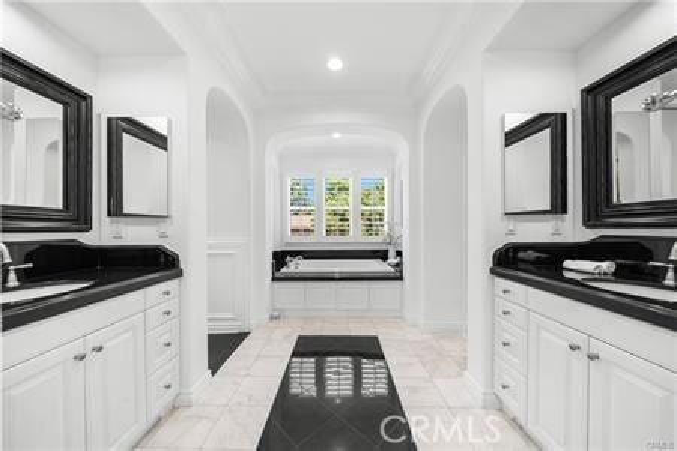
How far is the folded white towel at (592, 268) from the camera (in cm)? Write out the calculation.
Edges: (562, 266), (616, 268)
Real size ≈ 28.0 cm
Apparent size = sqrt((616 - 562)^2 + (268 - 266)^2) = 54 px
Focal length ≈ 340 px
Distance = focal length * real size / apparent size = 340 * 28.0 / 54 = 176.3 cm
